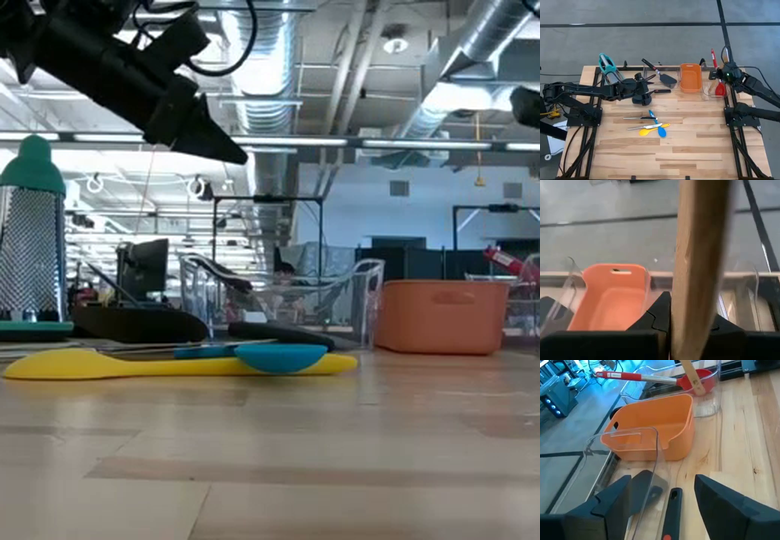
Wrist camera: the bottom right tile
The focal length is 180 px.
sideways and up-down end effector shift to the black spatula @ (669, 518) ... Right 2.2 cm; down 13.7 cm
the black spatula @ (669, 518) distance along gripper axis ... 12.7 cm
